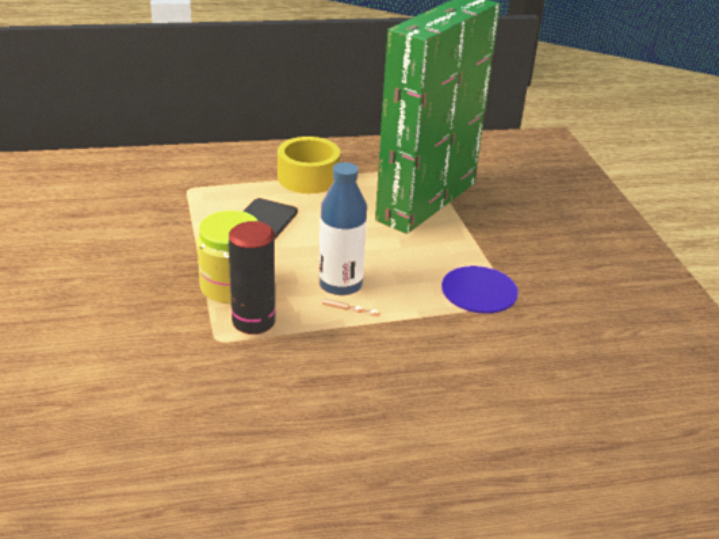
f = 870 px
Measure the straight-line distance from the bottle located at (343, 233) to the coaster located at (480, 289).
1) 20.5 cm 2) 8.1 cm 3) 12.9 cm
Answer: 1) 20.5 cm
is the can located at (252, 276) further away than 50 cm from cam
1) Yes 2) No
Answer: 1) Yes
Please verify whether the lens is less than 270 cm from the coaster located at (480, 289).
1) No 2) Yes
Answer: 2) Yes
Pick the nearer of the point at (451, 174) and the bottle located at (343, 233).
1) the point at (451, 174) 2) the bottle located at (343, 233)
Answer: 2) the bottle located at (343, 233)
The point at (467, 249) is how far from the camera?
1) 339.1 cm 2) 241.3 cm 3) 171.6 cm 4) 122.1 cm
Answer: 4) 122.1 cm
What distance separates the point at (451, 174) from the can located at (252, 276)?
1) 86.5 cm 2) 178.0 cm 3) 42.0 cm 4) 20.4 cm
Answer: 3) 42.0 cm
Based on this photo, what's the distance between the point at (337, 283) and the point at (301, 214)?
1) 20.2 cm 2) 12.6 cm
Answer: 1) 20.2 cm
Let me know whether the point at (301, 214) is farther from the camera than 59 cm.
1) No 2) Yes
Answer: 2) Yes
